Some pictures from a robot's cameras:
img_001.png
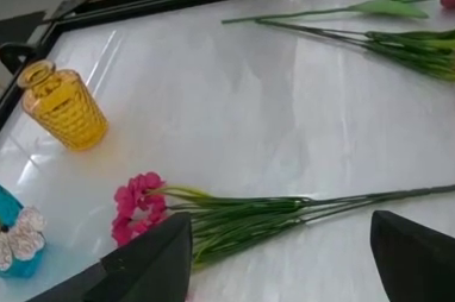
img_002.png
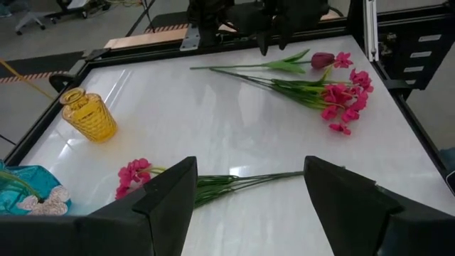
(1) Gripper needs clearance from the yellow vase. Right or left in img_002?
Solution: right
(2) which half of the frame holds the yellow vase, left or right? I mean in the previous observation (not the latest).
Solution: left
